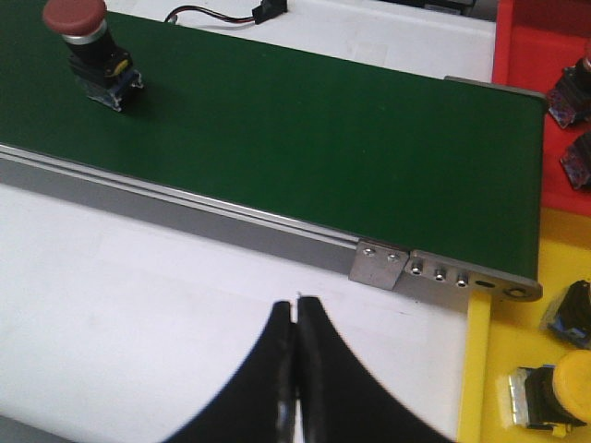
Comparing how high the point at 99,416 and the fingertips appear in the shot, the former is lower.
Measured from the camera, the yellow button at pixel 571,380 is 0.241 metres away.
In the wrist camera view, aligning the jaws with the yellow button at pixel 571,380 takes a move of 0.143 metres to the right and 0.098 metres down.
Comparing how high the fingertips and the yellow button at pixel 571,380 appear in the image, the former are higher.
